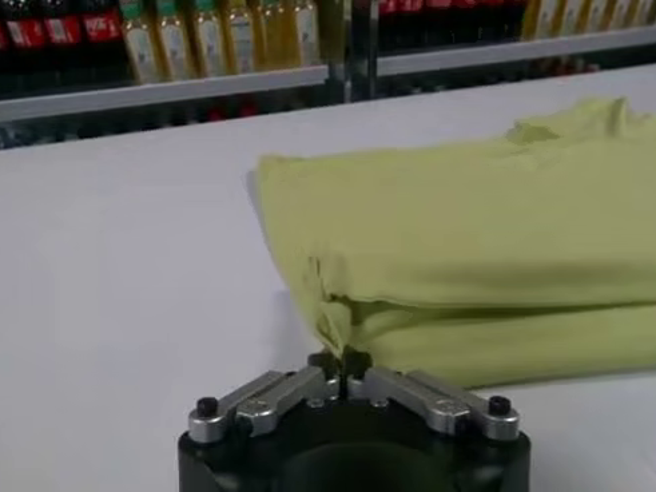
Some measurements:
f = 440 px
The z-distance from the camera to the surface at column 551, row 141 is 45.6 centimetres.
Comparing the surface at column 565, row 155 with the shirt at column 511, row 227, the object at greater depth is the surface at column 565, row 155.
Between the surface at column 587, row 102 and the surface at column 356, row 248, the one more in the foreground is the surface at column 356, row 248.
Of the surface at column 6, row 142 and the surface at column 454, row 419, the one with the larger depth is the surface at column 6, row 142.
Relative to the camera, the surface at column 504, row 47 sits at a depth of 111.5 centimetres.
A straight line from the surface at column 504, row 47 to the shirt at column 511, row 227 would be 97.0 centimetres long.
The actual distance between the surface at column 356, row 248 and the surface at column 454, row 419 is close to 16.4 centimetres.
